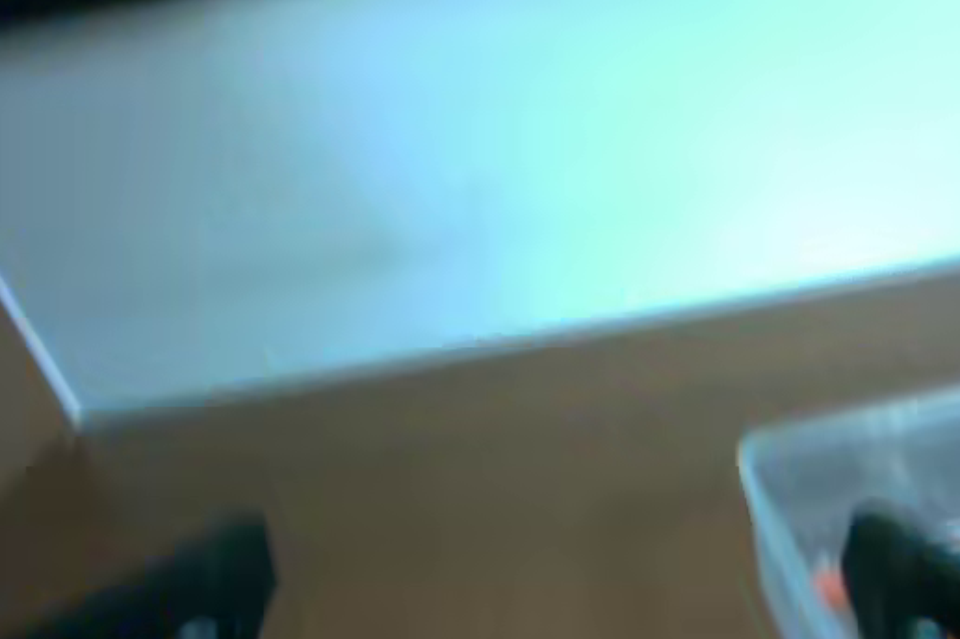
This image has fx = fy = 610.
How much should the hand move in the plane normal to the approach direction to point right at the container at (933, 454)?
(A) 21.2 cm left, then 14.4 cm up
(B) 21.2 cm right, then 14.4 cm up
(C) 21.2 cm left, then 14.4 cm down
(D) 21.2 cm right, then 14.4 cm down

D

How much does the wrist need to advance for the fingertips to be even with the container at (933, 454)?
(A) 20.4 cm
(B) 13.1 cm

A

